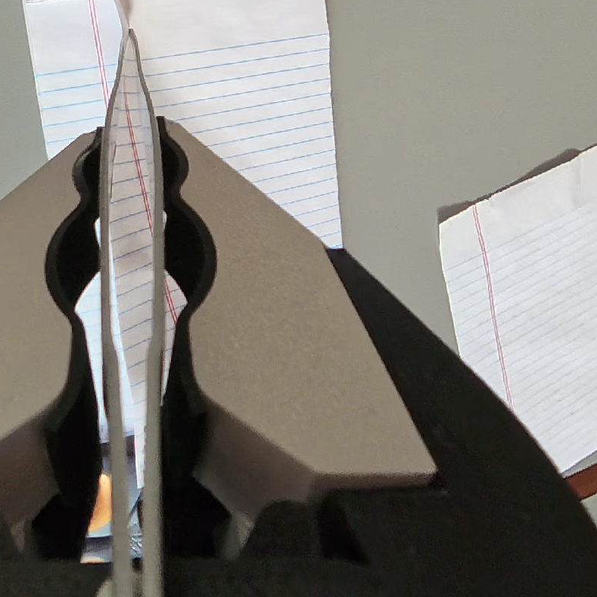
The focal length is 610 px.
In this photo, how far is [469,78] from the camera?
1.034 ft

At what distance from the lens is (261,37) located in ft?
0.802

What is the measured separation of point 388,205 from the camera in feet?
1.019

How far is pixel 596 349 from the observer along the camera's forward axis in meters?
0.421

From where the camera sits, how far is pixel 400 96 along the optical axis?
29.6cm

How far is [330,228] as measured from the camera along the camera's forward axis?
29.5 centimetres

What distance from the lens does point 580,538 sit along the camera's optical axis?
0.073 meters

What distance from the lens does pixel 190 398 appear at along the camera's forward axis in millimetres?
75

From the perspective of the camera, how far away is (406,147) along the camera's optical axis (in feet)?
1.006

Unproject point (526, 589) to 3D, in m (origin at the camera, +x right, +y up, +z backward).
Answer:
(0.019, -0.025, -0.068)

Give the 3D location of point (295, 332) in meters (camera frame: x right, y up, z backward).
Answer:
(-0.001, -0.004, -0.086)
